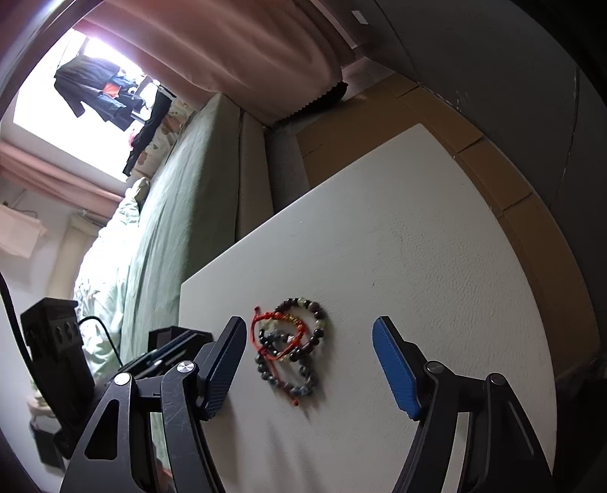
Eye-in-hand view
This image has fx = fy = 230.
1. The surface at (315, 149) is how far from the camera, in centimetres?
99.1
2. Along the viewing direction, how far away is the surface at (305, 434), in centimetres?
15.5
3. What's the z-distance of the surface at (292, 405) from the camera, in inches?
6.8
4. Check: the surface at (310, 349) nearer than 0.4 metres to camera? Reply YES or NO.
YES
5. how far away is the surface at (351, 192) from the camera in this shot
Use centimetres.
20.6
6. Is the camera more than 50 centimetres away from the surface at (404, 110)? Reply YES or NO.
YES
